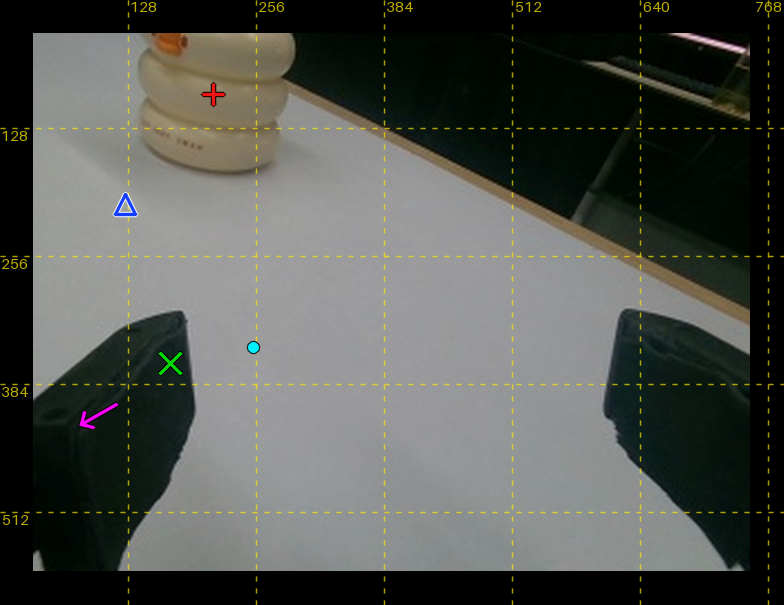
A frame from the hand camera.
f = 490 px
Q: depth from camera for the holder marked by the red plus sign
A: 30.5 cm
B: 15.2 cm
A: A
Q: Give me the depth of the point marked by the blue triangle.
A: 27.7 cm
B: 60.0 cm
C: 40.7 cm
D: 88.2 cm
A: A
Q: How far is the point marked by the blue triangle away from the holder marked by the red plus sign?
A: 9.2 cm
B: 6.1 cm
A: A
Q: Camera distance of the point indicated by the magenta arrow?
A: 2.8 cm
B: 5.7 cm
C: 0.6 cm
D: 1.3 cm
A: B
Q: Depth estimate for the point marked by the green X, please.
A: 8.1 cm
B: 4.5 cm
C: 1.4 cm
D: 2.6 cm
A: A
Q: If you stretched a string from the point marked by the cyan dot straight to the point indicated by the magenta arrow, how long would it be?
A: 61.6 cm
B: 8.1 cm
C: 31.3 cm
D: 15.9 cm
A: D
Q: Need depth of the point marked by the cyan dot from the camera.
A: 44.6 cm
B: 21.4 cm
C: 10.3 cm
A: B
